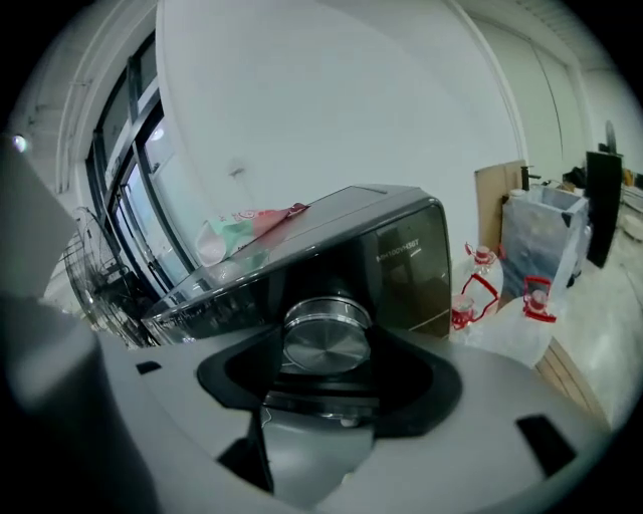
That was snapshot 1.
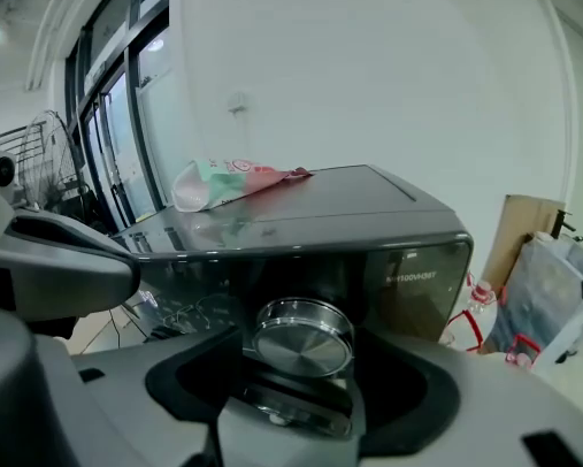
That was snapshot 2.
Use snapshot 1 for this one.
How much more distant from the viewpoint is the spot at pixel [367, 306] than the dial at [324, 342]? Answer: ~23 millimetres
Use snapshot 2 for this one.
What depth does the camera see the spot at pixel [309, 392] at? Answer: ~161 millimetres
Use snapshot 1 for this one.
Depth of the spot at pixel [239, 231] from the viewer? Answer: ~245 millimetres
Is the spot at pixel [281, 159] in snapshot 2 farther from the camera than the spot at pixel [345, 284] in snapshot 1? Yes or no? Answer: yes
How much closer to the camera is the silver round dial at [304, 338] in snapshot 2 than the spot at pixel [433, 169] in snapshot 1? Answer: 585 millimetres
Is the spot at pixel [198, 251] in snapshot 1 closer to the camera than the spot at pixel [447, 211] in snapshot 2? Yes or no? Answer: no
